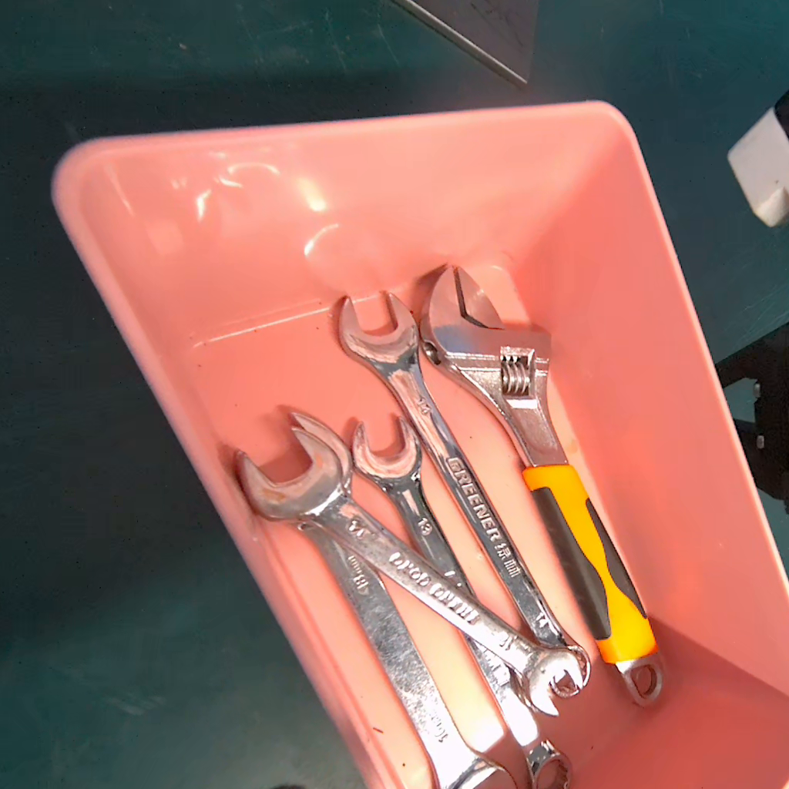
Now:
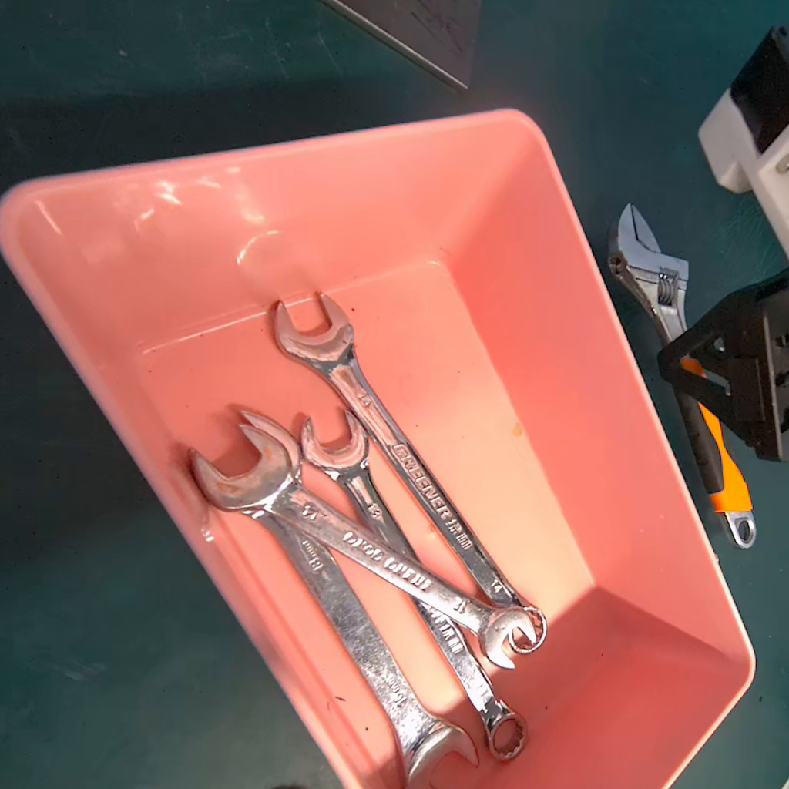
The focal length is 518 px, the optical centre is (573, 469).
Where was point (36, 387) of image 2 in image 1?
[78, 390]
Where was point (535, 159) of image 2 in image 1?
[622, 156]
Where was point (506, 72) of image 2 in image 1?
[562, 69]
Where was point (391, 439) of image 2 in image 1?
[445, 451]
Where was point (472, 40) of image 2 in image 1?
[536, 36]
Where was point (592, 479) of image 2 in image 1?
[653, 502]
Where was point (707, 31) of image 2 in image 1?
[772, 34]
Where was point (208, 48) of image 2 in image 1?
[269, 38]
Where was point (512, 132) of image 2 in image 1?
[600, 125]
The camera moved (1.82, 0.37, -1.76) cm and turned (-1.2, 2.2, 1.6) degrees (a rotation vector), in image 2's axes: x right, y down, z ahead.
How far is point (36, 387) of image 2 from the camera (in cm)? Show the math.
In image 1: (78, 390)
Lens distortion: small
With the camera's turn undone = (78, 390) rotated by (1.2, -2.2, -1.6) degrees = (34, 390)
Shift in y = 390 - 387 = 3 px, too small to triangulate
Estimated depth: about 16.7 cm
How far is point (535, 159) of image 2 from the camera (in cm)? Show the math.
In image 1: (622, 156)
Lens distortion: small, but non-square pixels can throw off triangulation
Estimated depth: about 19.1 cm
